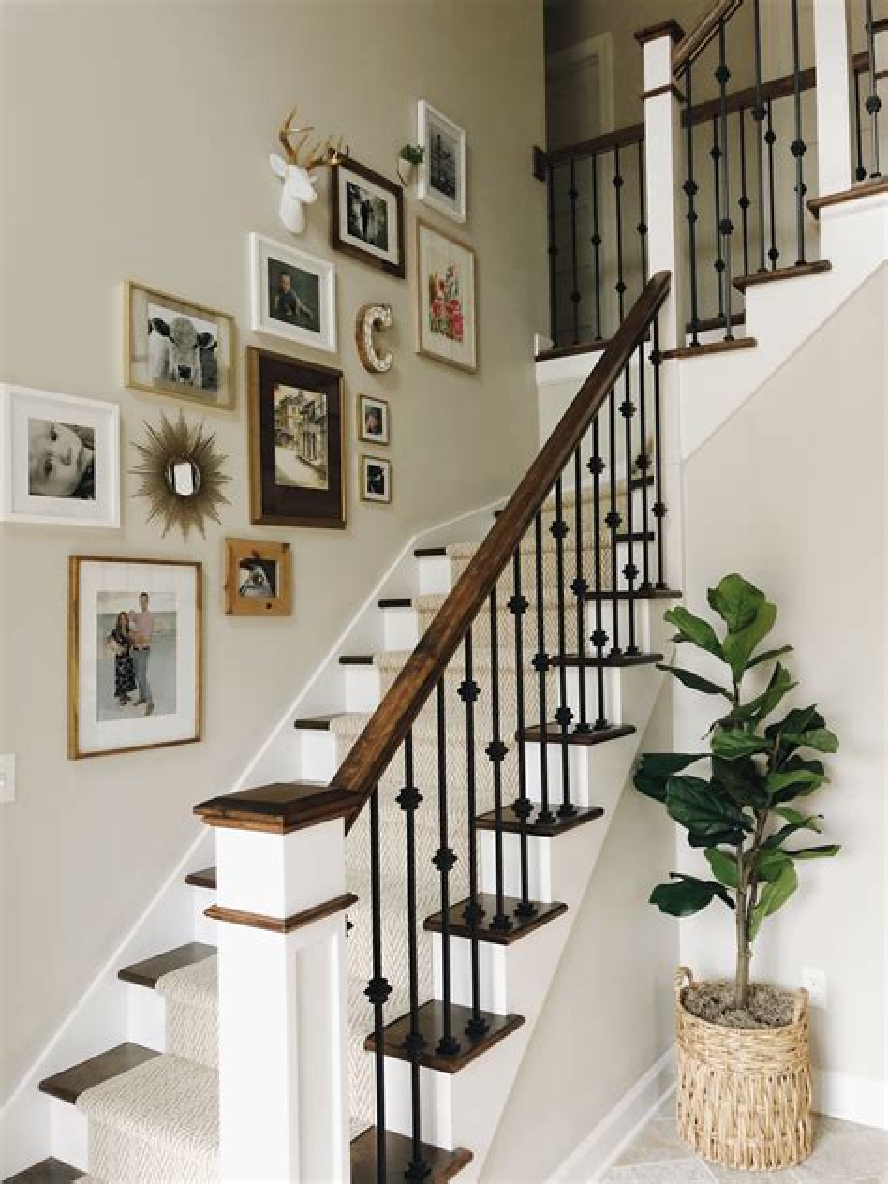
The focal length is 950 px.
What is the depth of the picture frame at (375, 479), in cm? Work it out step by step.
Edges: (376, 457), (375, 503)
Actual span ~ 16.9 cm
Span in pixels = sqrt((376 - 375)**2 + (503 - 457)**2) = 46 px
Depth = focal length * actual span / span in pixels = 950 * 16.9 / 46 = 349.0 cm
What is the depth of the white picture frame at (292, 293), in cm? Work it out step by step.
Edges: (250, 233), (335, 353)
Actual span ~ 48.5 cm
Span in pixels = sqrt((335 - 250)**2 + (353 - 233)**2) = 147 px
Depth = focal length * actual span / span in pixels = 950 * 48.5 / 147 = 313.4 cm
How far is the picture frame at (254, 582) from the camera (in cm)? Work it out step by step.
Edges: (258, 540), (258, 617)
Actual span ~ 24.0 cm
Span in pixels = 617 - 540 = 77 px
Depth = focal length * actual span / span in pixels = 950 * 24.0 / 77 = 296.1 cm
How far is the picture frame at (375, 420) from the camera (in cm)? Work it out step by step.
Edges: (372, 397), (373, 444)
Actual span ~ 17.0 cm
Span in pixels = sqrt((373 - 372)**2 + (444 - 397)**2) = 47 px
Depth = focal length * actual span / span in pixels = 950 * 17.0 / 47 = 343.6 cm
